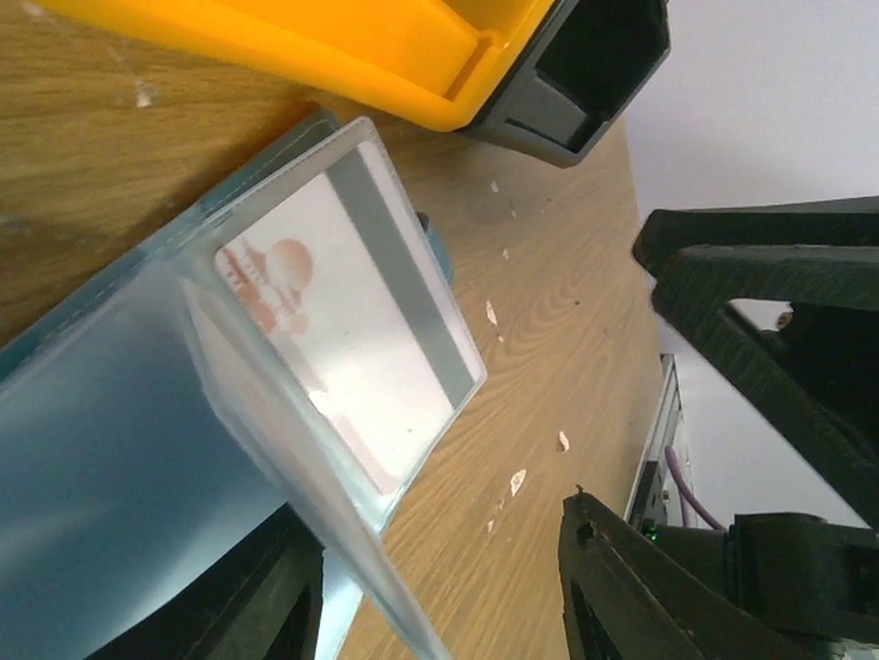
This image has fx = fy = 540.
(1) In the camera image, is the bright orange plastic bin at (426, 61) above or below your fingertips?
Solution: above
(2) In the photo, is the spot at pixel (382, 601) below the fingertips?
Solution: yes
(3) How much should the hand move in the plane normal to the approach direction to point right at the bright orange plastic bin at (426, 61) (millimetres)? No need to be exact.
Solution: left 4, then up 76
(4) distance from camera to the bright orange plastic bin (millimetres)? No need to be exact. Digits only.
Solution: 133
